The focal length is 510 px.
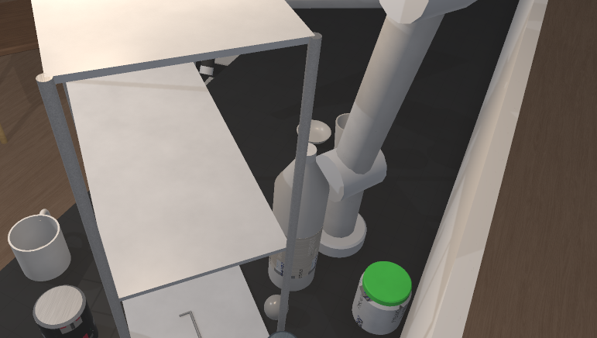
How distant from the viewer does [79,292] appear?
778 millimetres

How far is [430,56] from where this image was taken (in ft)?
5.218

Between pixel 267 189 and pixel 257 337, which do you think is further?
pixel 267 189

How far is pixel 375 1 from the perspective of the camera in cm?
65.5

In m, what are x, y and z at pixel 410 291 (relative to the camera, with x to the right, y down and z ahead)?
(0.183, 0.201, 0.836)

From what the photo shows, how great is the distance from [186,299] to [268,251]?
34.0 centimetres

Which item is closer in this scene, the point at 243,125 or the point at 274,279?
the point at 274,279

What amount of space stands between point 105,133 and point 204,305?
0.344 metres

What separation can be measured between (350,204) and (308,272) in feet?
0.473

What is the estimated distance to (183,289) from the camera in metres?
0.915

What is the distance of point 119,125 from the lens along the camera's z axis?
2.551ft

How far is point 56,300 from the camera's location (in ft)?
2.512

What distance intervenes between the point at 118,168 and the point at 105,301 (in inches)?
12.08

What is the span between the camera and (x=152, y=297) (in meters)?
0.899

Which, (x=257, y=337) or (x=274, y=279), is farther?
(x=274, y=279)

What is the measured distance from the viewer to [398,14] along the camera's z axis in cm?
61.7

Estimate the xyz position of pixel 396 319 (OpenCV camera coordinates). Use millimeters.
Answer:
(164, 254, 859)
